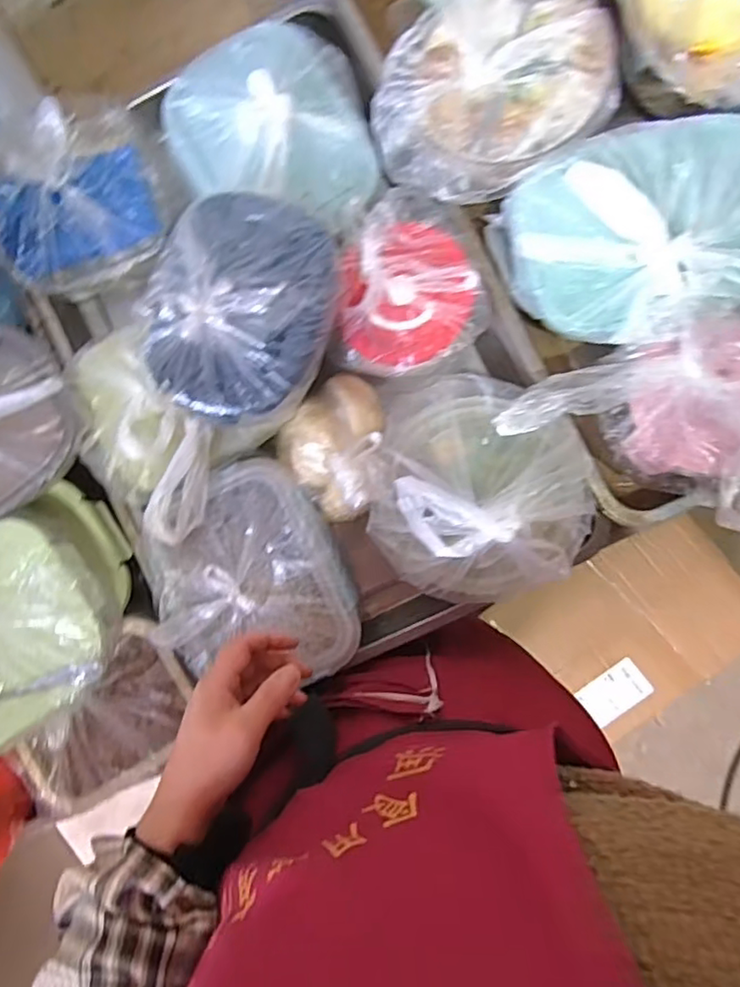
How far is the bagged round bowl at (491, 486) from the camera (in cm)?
46.7
